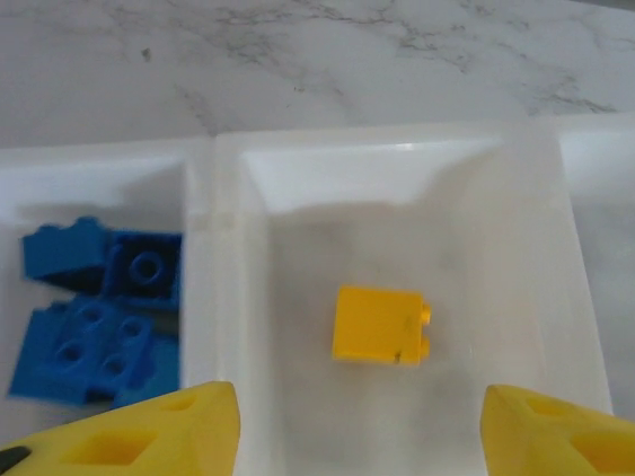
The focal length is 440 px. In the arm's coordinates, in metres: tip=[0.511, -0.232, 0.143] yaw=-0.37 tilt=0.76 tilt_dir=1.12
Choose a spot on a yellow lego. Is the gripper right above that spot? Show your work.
Yellow lego: pixel (381, 326)
Spot straight below the gripper: (343, 390)
Offset right in the image ≈ 0.016 m
Offset up in the image ≈ 0.029 m
Image right, in the arm's axes = (cos(yaw), sin(yaw)) = (cos(-0.37), sin(-0.37)) = (0.932, -0.362)
Image up, in the arm's axes = (-sin(yaw), cos(yaw)) = (0.362, 0.932)
Move = offset right × image right + offset up × image up = 0.016 × (0.932, -0.362) + 0.029 × (0.362, 0.932) = (0.025, 0.021) m
Target = tip + move = (0.511, -0.232) + (0.025, 0.021) = (0.536, -0.211) m
Length of the move = √(0.025² + 0.021²) = 0.033 m
Lined up (within 0.02 m)? 0.033 ≥ 0.02, so no
